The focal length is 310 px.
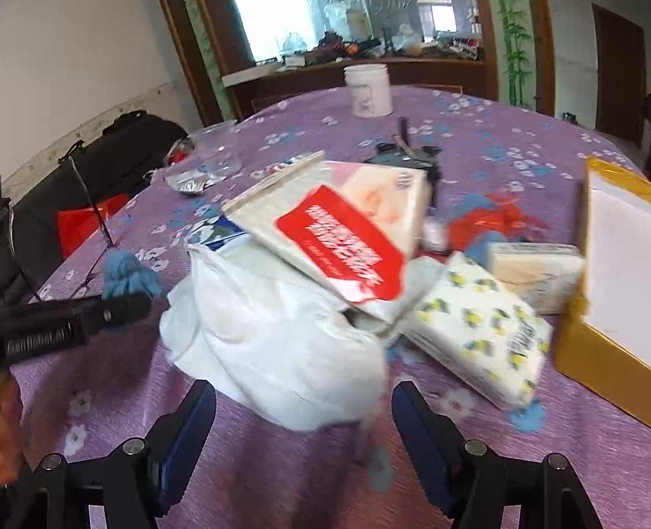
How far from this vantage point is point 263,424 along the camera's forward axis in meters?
0.141

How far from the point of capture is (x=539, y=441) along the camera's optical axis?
107 millimetres

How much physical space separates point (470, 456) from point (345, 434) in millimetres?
81

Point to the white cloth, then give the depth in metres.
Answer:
(277, 337), 0.130 metres

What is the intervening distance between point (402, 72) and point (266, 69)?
0.631 metres

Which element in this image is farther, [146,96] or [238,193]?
[146,96]

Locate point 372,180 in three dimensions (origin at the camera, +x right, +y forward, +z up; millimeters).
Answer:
(28, 177, 50)

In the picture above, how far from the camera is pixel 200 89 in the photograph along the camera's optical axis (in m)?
1.462

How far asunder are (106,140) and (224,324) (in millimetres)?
1487

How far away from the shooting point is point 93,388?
17.2 cm

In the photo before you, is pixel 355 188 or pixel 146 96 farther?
pixel 146 96

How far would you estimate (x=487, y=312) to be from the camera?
134 millimetres

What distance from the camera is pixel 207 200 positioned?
0.380 metres

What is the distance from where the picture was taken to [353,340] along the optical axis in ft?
0.418

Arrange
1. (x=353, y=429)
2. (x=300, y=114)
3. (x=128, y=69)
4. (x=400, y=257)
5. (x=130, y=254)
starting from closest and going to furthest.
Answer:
(x=353, y=429), (x=400, y=257), (x=130, y=254), (x=300, y=114), (x=128, y=69)

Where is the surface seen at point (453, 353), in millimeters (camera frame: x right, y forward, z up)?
(59, 127, -39)

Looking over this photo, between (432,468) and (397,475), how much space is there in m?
0.060

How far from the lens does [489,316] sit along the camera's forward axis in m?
0.133
